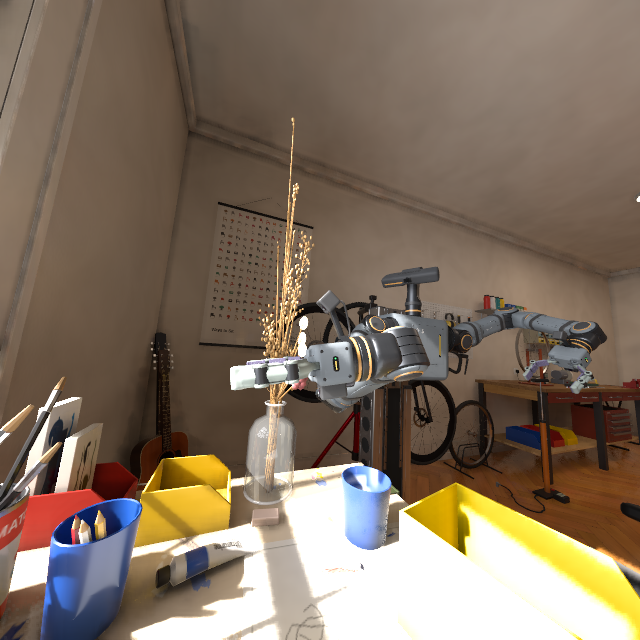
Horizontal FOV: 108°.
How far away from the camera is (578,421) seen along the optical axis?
2.900m

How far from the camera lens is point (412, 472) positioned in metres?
2.175

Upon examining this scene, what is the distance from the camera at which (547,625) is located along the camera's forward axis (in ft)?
0.598

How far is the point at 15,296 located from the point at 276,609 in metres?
0.832

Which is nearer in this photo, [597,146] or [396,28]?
[396,28]

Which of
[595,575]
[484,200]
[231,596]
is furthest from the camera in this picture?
[484,200]

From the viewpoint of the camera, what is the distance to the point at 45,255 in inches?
25.61

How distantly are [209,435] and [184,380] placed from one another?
17.95 inches

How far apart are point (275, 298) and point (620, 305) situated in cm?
630.6

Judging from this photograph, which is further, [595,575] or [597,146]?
[597,146]

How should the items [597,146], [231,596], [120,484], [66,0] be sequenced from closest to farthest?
[231,596], [120,484], [66,0], [597,146]

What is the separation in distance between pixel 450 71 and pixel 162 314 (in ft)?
8.348

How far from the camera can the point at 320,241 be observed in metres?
2.248

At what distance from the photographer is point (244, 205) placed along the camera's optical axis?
6.607 ft

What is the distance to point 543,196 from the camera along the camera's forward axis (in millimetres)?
2509

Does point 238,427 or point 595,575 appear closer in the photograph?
point 595,575

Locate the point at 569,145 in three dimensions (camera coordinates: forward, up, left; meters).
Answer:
(1.914, 1.452, -2.075)

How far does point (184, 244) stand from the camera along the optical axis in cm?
180.9

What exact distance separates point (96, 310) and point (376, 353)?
115.4cm

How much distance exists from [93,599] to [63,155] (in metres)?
0.956

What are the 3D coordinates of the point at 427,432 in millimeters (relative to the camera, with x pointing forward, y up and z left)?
(2476, -1210, -1157)

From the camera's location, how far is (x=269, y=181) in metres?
2.121

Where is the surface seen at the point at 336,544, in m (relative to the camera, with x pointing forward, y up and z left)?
(0.391, -0.382, -0.028)
